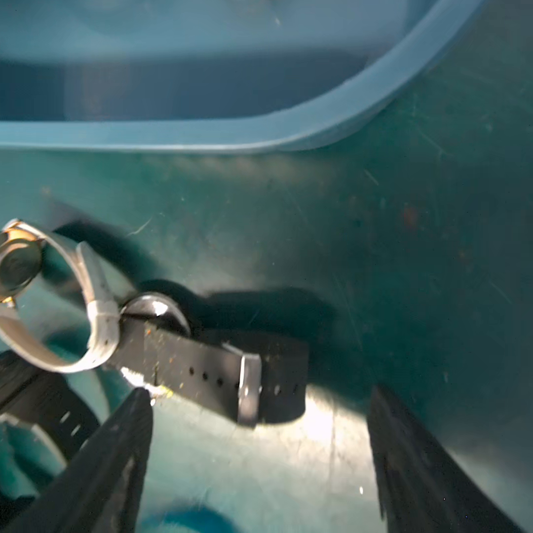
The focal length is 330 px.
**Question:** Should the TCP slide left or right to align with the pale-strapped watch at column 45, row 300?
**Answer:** The pale-strapped watch at column 45, row 300? left.

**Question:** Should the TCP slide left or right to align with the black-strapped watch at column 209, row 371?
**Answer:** The black-strapped watch at column 209, row 371? left.

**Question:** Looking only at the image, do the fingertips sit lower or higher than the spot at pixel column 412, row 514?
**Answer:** The fingertips are higher in the image.

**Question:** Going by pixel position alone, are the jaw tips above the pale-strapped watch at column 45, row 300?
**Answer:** No.

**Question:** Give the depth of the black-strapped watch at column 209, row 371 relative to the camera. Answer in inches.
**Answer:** 4.3 inches from the camera.

